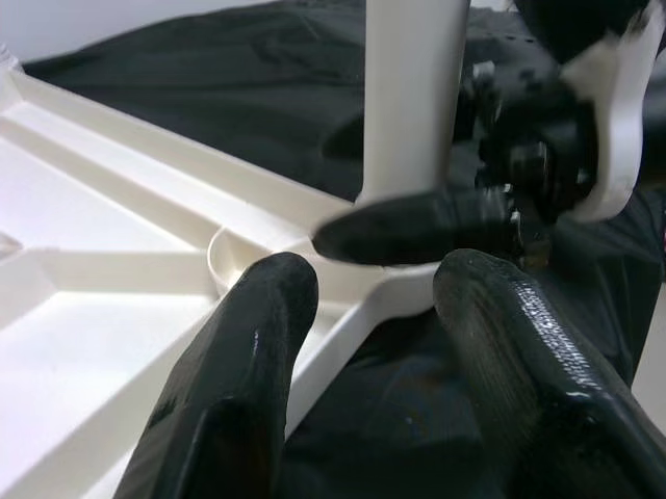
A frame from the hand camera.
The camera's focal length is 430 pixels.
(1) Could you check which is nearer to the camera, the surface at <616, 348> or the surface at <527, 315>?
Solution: The surface at <527, 315>.
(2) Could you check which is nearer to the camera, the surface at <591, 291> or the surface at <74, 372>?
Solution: The surface at <74, 372>.
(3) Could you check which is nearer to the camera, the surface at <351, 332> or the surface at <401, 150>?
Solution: The surface at <401, 150>.
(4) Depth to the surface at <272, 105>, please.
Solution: Approx. 0.383 m.
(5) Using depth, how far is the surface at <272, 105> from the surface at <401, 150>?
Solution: Approx. 0.249 m.
